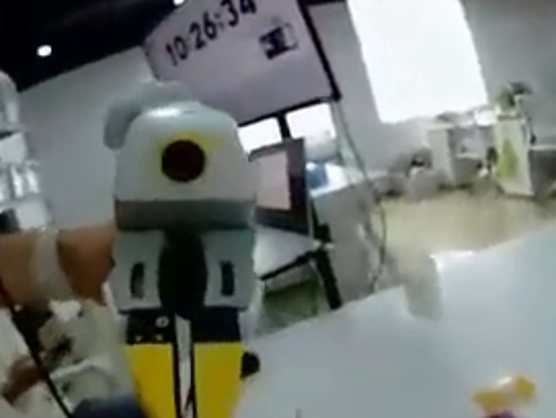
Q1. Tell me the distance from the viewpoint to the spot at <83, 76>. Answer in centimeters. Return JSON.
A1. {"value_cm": 430.0}

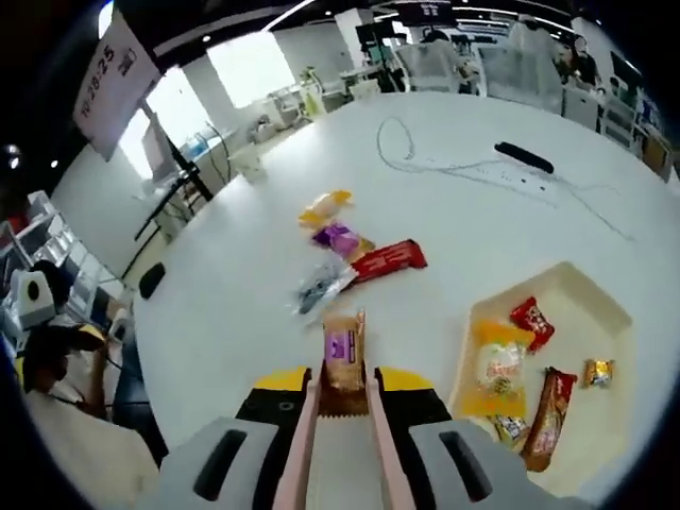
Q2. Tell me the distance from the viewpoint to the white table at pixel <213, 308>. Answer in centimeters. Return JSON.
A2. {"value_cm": 28.0}

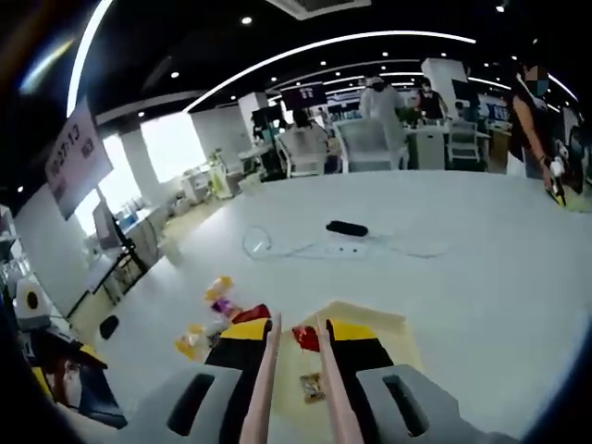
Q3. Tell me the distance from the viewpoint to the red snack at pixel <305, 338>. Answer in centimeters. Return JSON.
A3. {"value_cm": 11.8}

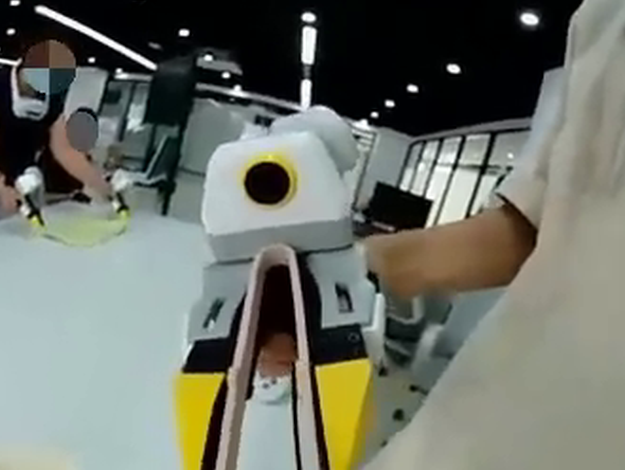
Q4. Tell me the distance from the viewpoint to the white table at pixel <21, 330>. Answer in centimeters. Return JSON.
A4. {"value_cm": 59.4}

